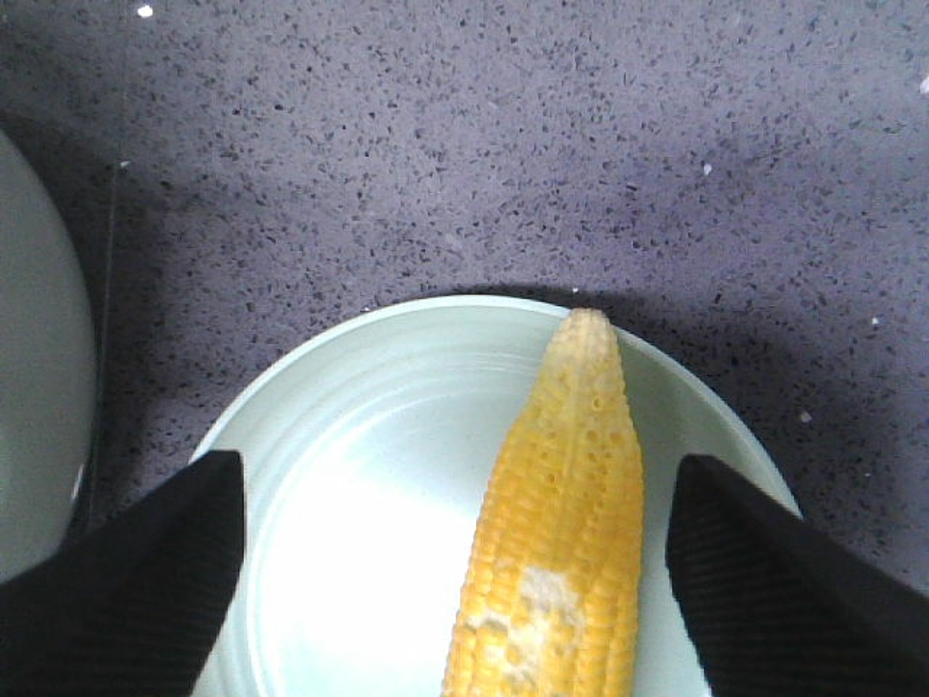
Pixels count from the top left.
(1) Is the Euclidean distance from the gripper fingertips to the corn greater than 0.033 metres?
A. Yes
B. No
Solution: A
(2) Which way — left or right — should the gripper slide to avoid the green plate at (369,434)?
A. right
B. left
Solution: A
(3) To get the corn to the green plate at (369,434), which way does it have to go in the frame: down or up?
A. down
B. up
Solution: B
